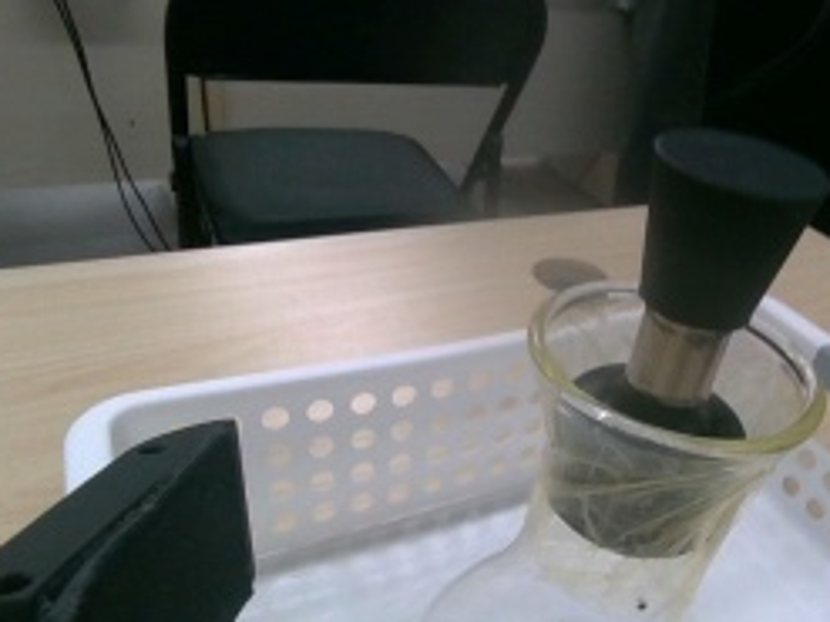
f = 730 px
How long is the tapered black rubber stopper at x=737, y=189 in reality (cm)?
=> 3.0 centimetres
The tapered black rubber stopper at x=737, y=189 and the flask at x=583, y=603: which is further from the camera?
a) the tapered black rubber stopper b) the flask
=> b) the flask
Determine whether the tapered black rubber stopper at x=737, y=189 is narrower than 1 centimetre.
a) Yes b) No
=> b) No
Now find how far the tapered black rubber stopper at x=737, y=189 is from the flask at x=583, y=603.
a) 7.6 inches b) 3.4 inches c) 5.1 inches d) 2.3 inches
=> b) 3.4 inches
